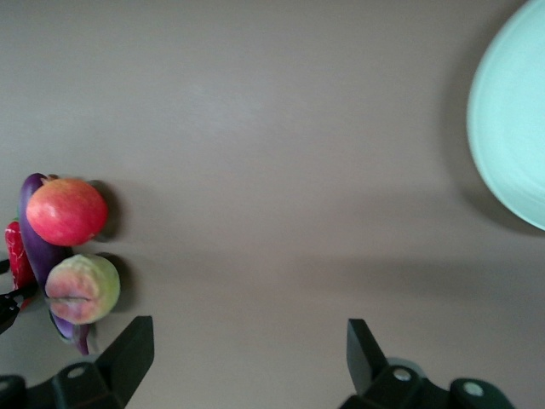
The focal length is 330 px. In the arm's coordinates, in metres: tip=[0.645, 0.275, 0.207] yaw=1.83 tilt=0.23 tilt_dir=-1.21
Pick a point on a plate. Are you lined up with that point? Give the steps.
Plate: at (506, 104)
Spot straight below the gripper: (306, 233)
Offset right in the picture ≈ 0.184 m
Offset up in the picture ≈ 0.128 m
Picture right, in the arm's axes = (cos(yaw), sin(yaw)) = (cos(1.83), sin(1.83)) = (-0.256, 0.967)
Picture up, in the arm's axes = (-sin(yaw), cos(yaw)) = (-0.967, -0.256)
Move = offset right · picture right + offset up · picture up = 0.184 · (-0.256, 0.967) + 0.128 · (-0.967, -0.256) = (-0.171, 0.145) m
New position = tip + move = (0.645, 0.275) + (-0.171, 0.145) = (0.474, 0.420) m
Length of the move = √((-0.171)² + 0.145²) = 0.224 m
Lined up (within 0.02 m)? 0.224 ≥ 0.02, so no
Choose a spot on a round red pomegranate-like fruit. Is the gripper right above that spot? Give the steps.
Round red pomegranate-like fruit: at (66, 210)
Spot straight below the gripper: (306, 233)
Offset right in the picture ≈ -0.255 m
Offset up in the picture ≈ 0.030 m
Picture right, in the arm's axes = (cos(yaw), sin(yaw)) = (cos(1.83), sin(1.83)) = (-0.256, 0.967)
Picture up, in the arm's axes = (-sin(yaw), cos(yaw)) = (-0.967, -0.256)
Move = offset right · picture right + offset up · picture up = -0.255 · (-0.256, 0.967) + 0.030 · (-0.967, -0.256) = (0.036, -0.254) m
New position = tip + move = (0.645, 0.275) + (0.036, -0.254) = (0.681, 0.021) m
Length of the move = √(0.036² + (-0.254)²) = 0.257 m
Lined up (within 0.02 m)? 0.257 ≥ 0.02, so no
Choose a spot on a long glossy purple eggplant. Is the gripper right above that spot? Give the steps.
Long glossy purple eggplant: at (44, 255)
Spot straight below the gripper: (306, 233)
Offset right in the picture ≈ -0.312 m
Offset up in the picture ≈ -0.028 m
Picture right, in the arm's axes = (cos(yaw), sin(yaw)) = (cos(1.83), sin(1.83)) = (-0.256, 0.967)
Picture up, in the arm's axes = (-sin(yaw), cos(yaw)) = (-0.967, -0.256)
Move = offset right · picture right + offset up · picture up = -0.312 · (-0.256, 0.967) + (-0.028) · (-0.967, -0.256) = (0.107, -0.295) m
New position = tip + move = (0.645, 0.275) + (0.107, -0.295) = (0.752, -0.020) m
Length of the move = √(0.107² + (-0.295)²) = 0.314 m
Lined up (within 0.02 m)? 0.314 ≥ 0.02, so no
